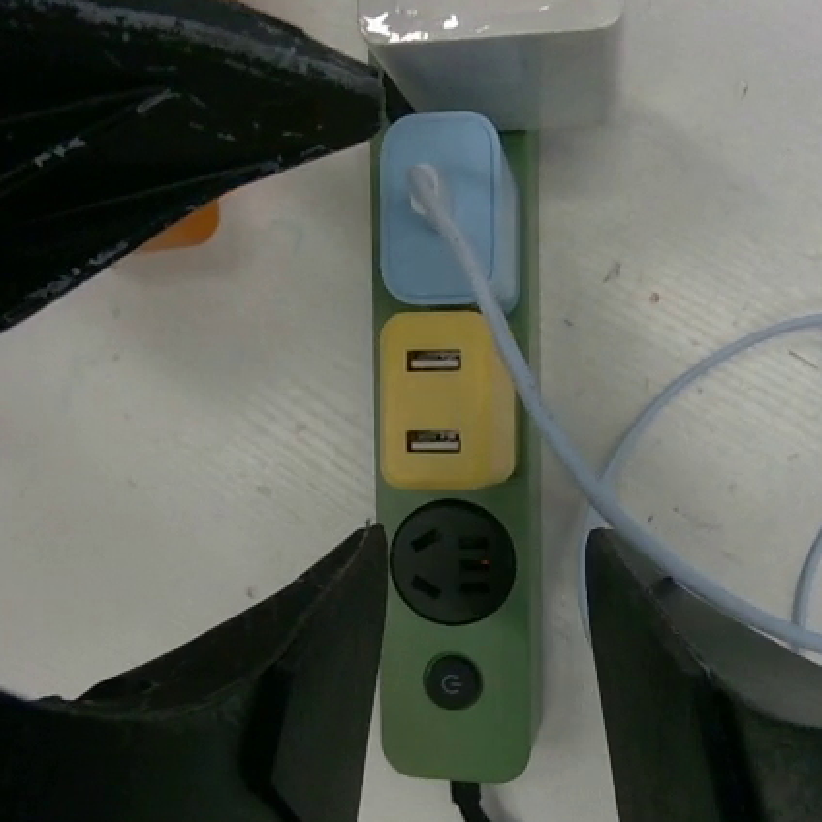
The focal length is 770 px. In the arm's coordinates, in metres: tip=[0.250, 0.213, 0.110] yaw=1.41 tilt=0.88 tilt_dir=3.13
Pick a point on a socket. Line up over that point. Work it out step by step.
Socket: at (452, 551)
Where the gripper would land: (530, 516)
Offset right in the picture ~ -0.022 m
Offset up in the picture ~ -0.010 m
Picture right, in the arm's axes = (cos(yaw), sin(yaw)) = (cos(1.41), sin(1.41)) = (0.160, 0.987)
Picture up, in the arm's axes = (-sin(yaw), cos(yaw)) = (-0.987, 0.160)
Move = offset right * picture right + offset up * picture up = -0.022 * (0.160, 0.987) + (-0.010) * (-0.987, 0.160) = (0.006, -0.023) m
New position = tip + move = (0.250, 0.213) + (0.006, -0.023) = (0.256, 0.190) m
Distance to move = sqrt(0.006**2 + (-0.023)**2) = 0.024 m
Lined up before moving (within 0.02 m)? 0.024 >= 0.02, so no
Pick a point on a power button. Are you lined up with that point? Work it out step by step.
Power button: at (452, 677)
Where the gripper would land: (530, 516)
Offset right in the picture ~ -0.023 m
Offset up in the picture ~ -0.047 m
Picture right, in the arm's axes = (cos(yaw), sin(yaw)) = (cos(1.41), sin(1.41)) = (0.160, 0.987)
Picture up, in the arm's axes = (-sin(yaw), cos(yaw)) = (-0.987, 0.160)
Move = offset right * picture right + offset up * picture up = -0.023 * (0.160, 0.987) + (-0.047) * (-0.987, 0.160) = (0.043, -0.030) m
New position = tip + move = (0.250, 0.213) + (0.043, -0.030) = (0.293, 0.183) m
Distance to move = sqrt(0.043**2 + (-0.030)**2) = 0.052 m
Lined up (within 0.02 m)? 0.052 >= 0.02, so no
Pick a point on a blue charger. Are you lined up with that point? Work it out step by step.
Blue charger: at (452, 142)
Where the gripper would land: (530, 516)
Offset right in the picture ~ -0.011 m
Offset up in the picture ~ 0.087 m
Picture right, in the arm's axes = (cos(yaw), sin(yaw)) = (cos(1.41), sin(1.41)) = (0.160, 0.987)
Picture up, in the arm's axes = (-sin(yaw), cos(yaw)) = (-0.987, 0.160)
Move = offset right * picture right + offset up * picture up = -0.011 * (0.160, 0.987) + 0.087 * (-0.987, 0.160) = (-0.088, 0.003) m
New position = tip + move = (0.250, 0.213) + (-0.088, 0.003) = (0.162, 0.216) m
Distance to move = sqrt((-0.088)**2 + 0.003**2) = 0.088 m
Lined up (within 0.02 m)? 0.088 >= 0.02, so no
